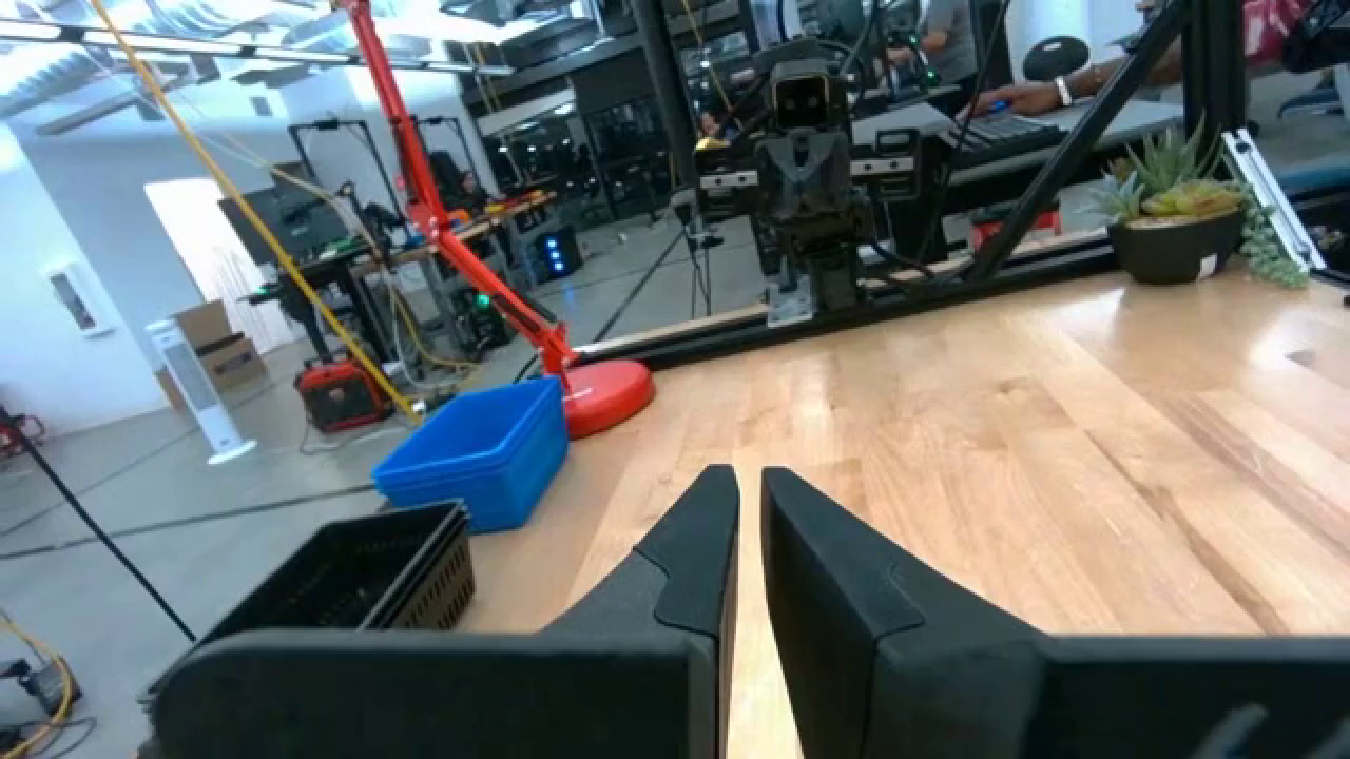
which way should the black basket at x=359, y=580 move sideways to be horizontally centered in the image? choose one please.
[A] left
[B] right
B
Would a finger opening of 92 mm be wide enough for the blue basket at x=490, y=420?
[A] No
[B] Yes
A
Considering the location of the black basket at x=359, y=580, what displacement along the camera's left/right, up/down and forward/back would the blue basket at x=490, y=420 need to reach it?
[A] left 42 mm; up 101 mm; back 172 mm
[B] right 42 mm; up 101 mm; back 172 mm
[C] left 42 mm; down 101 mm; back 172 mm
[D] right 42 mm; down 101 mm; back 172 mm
C
